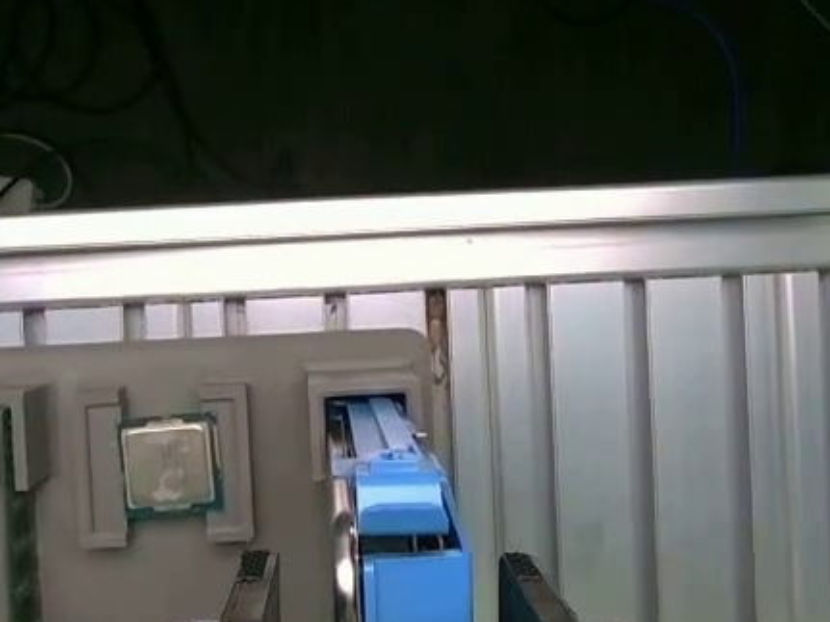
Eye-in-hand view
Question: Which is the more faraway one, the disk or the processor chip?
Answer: The processor chip.

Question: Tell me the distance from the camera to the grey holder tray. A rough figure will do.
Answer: Around 12 inches.

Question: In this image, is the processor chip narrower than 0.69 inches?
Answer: No.

